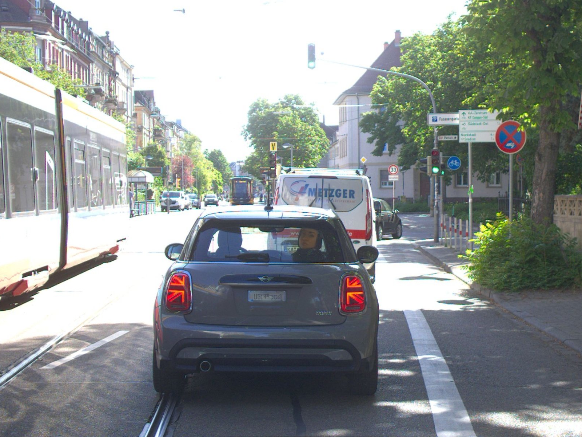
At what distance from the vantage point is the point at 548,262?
20.1 metres

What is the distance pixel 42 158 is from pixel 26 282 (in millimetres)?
2222

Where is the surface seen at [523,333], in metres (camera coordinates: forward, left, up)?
(14.65, -2.74, -1.35)

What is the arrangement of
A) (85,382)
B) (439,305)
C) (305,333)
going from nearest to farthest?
(305,333) → (85,382) → (439,305)

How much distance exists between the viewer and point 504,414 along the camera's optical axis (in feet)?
29.5

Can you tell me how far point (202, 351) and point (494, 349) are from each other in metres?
5.01

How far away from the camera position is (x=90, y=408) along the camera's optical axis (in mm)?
8970

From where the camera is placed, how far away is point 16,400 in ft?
30.5

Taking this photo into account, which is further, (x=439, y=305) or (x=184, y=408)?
(x=439, y=305)

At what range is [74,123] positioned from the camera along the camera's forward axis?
21.2m

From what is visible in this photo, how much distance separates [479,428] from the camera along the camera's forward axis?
27.6ft

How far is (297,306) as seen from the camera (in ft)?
29.6

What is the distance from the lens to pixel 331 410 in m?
8.92

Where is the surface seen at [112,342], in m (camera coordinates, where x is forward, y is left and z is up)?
(12.93, 1.84, -1.28)

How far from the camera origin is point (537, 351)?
42.6ft

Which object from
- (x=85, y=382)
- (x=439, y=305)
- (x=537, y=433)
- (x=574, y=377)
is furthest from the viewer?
(x=439, y=305)

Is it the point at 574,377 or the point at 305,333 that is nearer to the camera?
the point at 305,333

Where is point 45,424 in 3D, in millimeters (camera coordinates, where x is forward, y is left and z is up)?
(8365, 1643, -1367)

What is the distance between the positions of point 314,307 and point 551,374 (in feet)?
10.6

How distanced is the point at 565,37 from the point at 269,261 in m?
12.4

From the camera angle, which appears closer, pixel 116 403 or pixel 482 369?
pixel 116 403

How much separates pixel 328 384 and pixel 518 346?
429 cm

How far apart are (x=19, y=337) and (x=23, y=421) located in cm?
503
